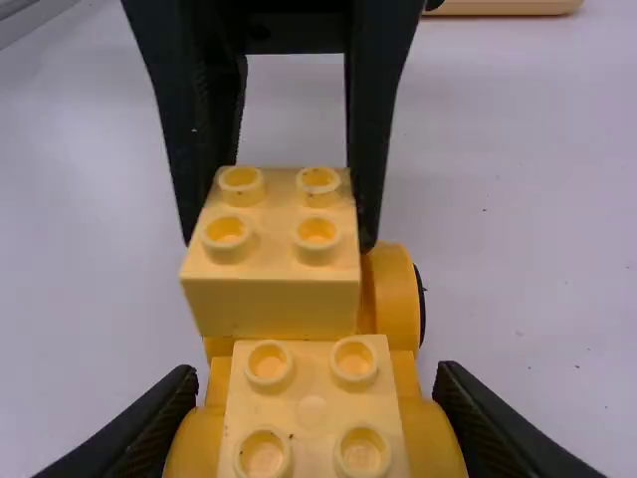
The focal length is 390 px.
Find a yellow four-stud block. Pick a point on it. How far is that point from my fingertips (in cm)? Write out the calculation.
Where the fingertips would meet: at (322, 386), depth ≈ 9.5 cm
Yellow four-stud block: at (274, 304), depth ≈ 7.4 cm
Forward = object depth - fingertip depth = 7.4 - 9.5 = -2.1 cm
Right of the fingertips ≈ -0.9 cm
Down from the fingertips ≈ -2.3 cm
Distance = sqrt(forward^2 + right^2 + down^2) = sqrt((-2.1)^2 + (-0.9)^2 + (-2.3)^2) = 3.2 cm
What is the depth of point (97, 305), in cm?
13.4
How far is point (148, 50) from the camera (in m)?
0.075
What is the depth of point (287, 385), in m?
0.072
